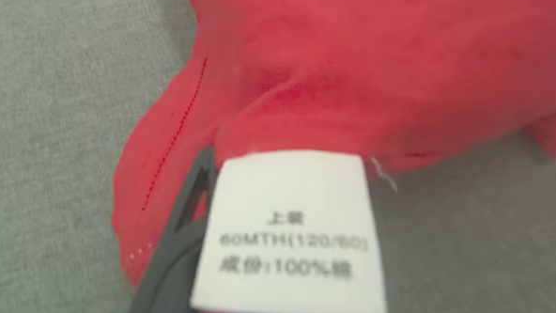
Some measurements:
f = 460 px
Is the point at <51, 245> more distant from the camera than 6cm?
Yes.
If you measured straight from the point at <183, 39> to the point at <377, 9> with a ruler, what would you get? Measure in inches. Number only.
4.3
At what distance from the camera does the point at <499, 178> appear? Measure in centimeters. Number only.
19.0
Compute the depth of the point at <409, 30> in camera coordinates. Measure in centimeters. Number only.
12.9
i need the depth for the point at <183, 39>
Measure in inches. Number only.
8.4
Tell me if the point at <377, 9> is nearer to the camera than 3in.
No.
